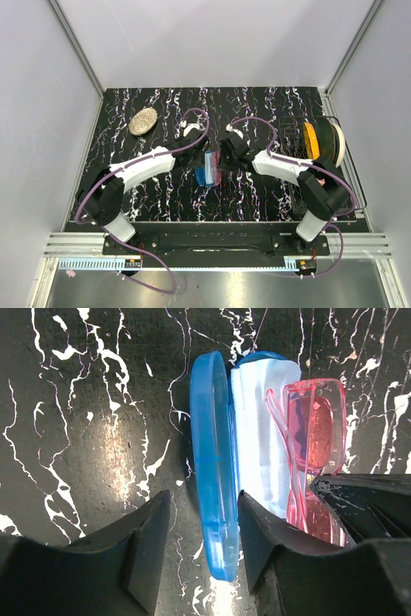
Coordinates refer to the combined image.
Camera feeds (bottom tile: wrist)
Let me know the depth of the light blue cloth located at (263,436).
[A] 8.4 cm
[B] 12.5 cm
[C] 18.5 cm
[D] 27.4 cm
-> C
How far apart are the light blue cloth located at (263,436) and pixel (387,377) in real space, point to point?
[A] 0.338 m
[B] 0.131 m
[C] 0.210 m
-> B
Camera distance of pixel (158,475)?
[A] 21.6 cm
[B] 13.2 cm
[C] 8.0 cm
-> A
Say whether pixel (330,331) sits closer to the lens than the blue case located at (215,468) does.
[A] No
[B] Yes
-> A
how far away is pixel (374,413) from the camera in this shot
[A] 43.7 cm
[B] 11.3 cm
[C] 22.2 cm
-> C
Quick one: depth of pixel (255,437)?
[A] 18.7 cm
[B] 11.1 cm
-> A
